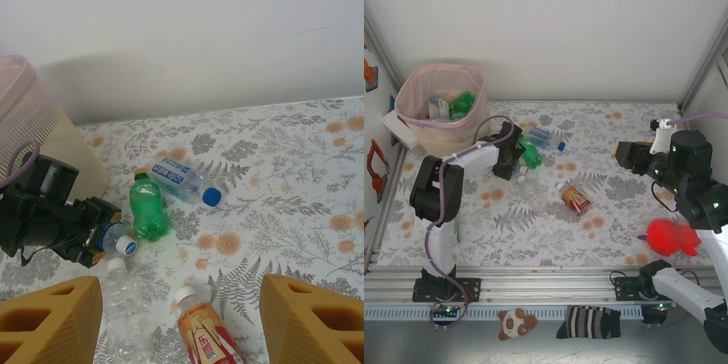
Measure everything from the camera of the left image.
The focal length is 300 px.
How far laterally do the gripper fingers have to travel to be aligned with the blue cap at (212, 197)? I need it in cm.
Should be 5.7cm to the right.
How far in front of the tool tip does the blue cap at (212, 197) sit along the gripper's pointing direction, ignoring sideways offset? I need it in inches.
Approx. 15.4in.
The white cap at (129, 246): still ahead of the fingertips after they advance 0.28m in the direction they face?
yes
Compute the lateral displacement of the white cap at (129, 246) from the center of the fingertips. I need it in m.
0.088m to the left, roughly.
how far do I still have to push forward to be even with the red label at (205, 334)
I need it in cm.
Around 18.4cm to go.
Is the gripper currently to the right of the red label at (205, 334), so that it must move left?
no
